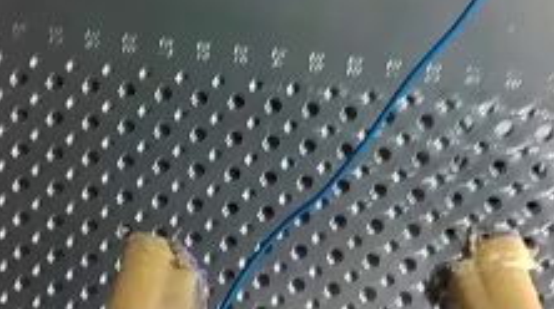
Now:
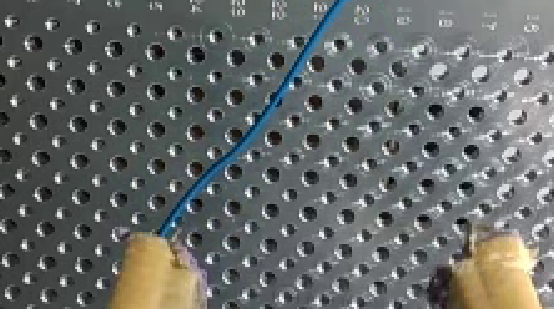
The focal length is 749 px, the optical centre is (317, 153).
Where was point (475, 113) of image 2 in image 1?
[537, 170]
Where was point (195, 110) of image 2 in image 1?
[270, 158]
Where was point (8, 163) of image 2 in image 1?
[95, 200]
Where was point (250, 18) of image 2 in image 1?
[327, 73]
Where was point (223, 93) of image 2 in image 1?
[297, 142]
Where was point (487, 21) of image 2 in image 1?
[553, 83]
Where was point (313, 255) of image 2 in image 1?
[375, 300]
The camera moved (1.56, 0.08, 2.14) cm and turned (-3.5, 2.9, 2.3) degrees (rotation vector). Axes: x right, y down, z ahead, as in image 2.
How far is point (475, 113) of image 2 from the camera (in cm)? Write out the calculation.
Match in image 1: (537, 170)
Lens distortion: small
Without the rotation = (537, 170) rotated by (3.5, -2.9, -2.3) degrees = (496, 116)
Parallax in x = 496 - 475 = 21 px
Pixels from centre = 496 - 317 = 179 px
Depth = (focal length * move right - pixels from centre * move ahead) / parallax = (749 * 1.56 - 179 * 2.14) / 21 = (1168.44 - 383.06) / 21 = 785.38 / 21 = 37.4 cm
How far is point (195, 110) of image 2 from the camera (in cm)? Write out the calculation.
Match in image 1: (270, 158)
Lens distortion: small
Without the rotation = (270, 158) rotated by (3.5, -2.9, -2.3) degrees = (231, 115)
Parallax in x = 231 - 195 = 36 px
Pixels from centre = 231 - 317 = -86 px
Depth = (focal length * move right - pixels from centre * move ahead) / parallax = (749 * 1.56 - (-86) * 2.14) / 36 = (1168.44 - (-184.04)) / 36 = 1352.48 / 36 = 37.6 cm
